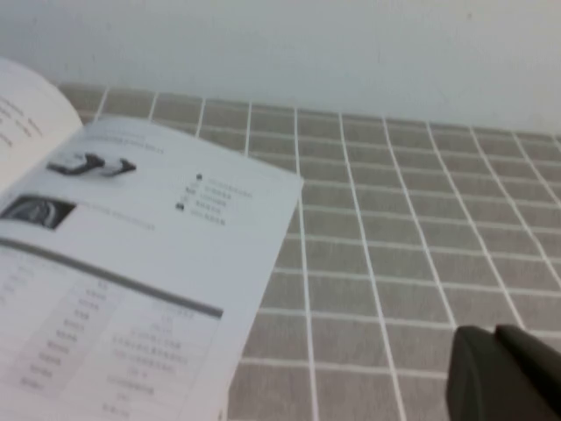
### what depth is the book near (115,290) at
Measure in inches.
12.5 in.

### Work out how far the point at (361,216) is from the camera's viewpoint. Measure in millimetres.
425 mm.

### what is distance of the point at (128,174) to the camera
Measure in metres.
0.413 m.

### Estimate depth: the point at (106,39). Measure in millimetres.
528 mm.

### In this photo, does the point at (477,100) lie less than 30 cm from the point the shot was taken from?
No.

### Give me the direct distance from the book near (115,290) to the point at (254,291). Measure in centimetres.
8.5 cm.

